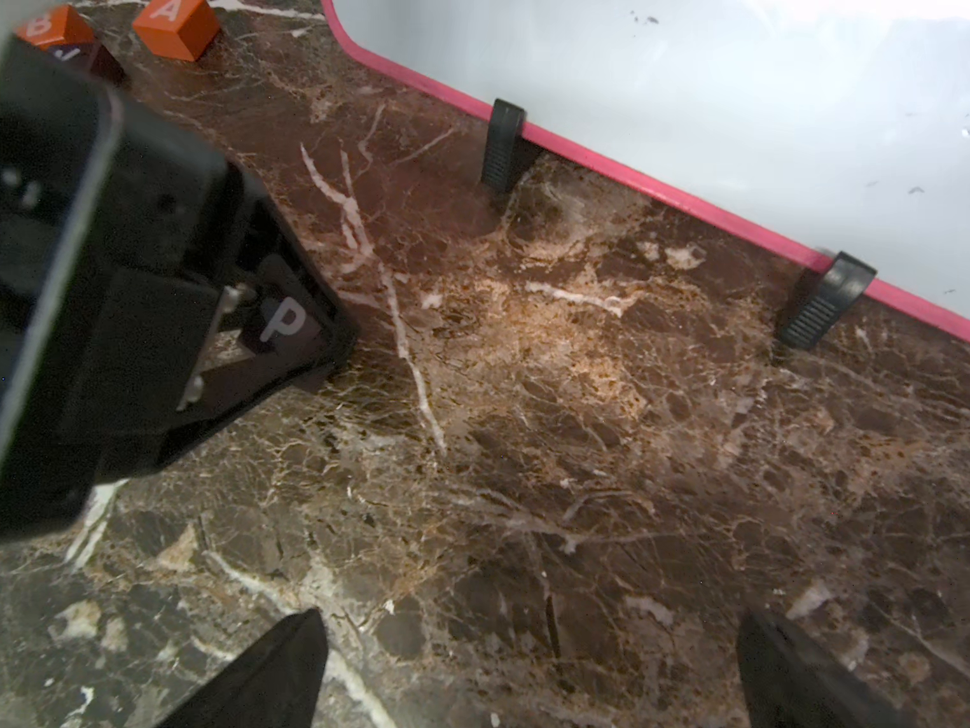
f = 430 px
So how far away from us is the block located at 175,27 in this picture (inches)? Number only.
9.1
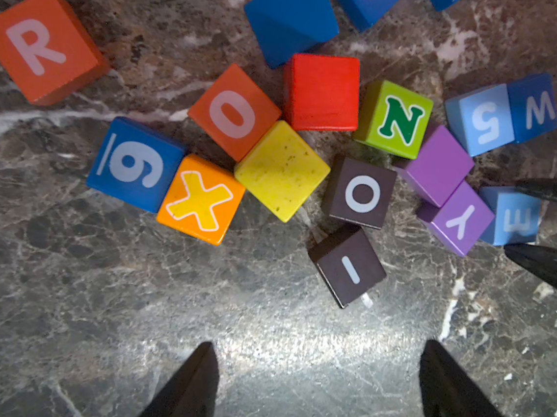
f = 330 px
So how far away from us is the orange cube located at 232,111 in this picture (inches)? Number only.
5.7
